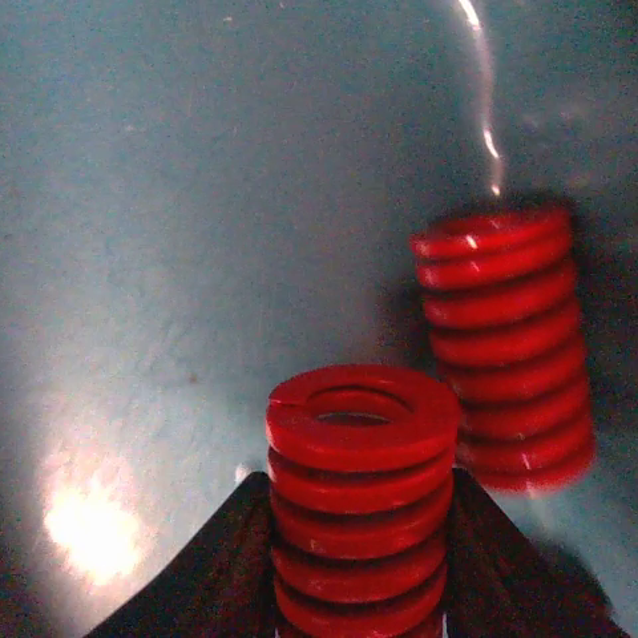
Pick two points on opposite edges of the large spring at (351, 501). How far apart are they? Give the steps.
Physical span: about 2.7 cm
Edge pixels: (271, 501), (449, 501)
Apparent span = 449 - 271 = 178 px
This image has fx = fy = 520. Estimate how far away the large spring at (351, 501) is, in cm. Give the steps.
Depth = focal length * physical span / apparent span = 520 * 2.7 / 178 = 7.9 cm
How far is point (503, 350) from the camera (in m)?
0.088
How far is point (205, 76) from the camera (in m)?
0.091
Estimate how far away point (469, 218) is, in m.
0.103
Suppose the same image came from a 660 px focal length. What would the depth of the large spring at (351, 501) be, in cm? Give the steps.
Depth = focal length * physical span / apparent span = 660 * 2.7 / 178 = 10.0 cm
